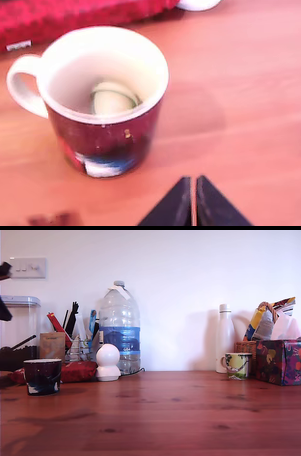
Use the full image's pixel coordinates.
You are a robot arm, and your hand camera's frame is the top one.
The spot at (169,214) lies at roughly 10.2cm from the camera.
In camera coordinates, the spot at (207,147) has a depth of 34.4cm.
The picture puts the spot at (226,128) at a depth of 35.6cm.
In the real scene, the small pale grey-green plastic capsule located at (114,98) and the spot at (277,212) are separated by 14.2cm, point to point.
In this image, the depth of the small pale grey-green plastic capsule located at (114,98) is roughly 31.2cm.
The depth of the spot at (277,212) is 31.3cm.
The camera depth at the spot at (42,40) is 39.4cm.
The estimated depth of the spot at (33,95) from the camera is 32.9cm.
